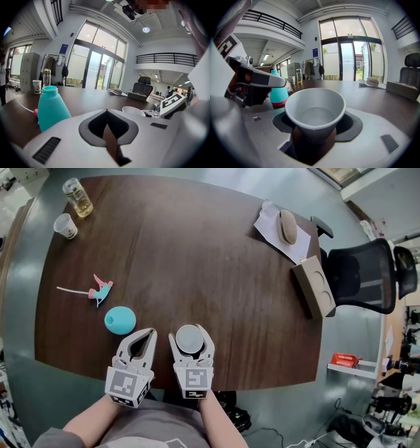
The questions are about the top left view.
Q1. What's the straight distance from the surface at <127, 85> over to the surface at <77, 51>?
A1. The distance is about 404 centimeters.

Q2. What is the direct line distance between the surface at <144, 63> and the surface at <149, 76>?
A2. About 249 centimeters, straight-line.

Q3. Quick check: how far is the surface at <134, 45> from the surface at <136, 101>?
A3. About 518 centimeters, straight-line.

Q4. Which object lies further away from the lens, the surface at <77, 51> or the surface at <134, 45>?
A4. Farther: the surface at <134, 45>

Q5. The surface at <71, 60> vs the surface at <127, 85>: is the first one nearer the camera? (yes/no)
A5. Yes

